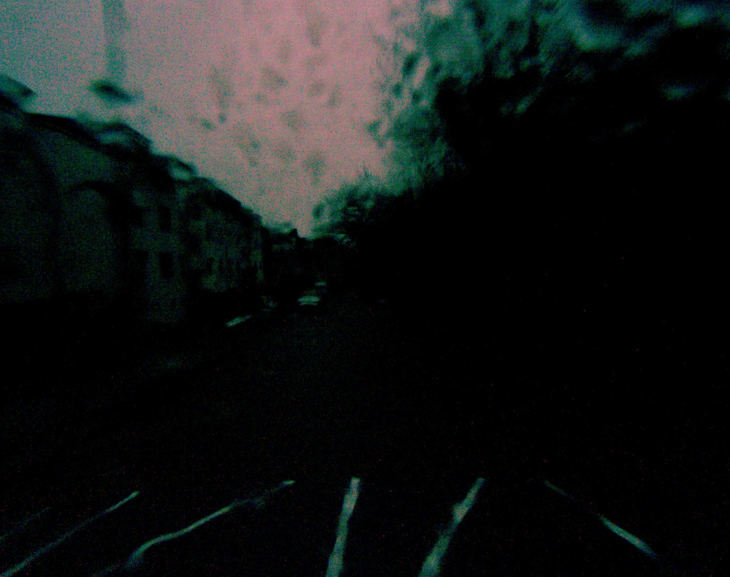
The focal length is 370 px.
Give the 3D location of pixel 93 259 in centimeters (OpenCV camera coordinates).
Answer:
(-1344, -132, 1653)

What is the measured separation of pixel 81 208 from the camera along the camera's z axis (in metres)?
16.4

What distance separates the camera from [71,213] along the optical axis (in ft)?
53.6

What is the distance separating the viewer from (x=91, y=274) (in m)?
16.6

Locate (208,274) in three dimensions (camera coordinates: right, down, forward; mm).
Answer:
(-13210, -1090, 27598)

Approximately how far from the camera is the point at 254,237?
42736mm

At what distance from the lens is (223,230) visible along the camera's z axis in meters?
31.6

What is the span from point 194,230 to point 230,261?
8.06 metres

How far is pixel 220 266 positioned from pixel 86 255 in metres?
13.9

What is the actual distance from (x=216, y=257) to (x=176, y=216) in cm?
755

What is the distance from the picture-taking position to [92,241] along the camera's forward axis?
1649 cm

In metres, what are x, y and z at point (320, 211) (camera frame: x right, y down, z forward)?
(-12.13, -15.30, 74.05)

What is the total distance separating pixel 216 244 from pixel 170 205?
8.32 m

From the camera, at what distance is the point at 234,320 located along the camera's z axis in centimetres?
1664

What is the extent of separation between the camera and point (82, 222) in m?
16.4

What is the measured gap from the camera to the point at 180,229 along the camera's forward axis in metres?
22.8
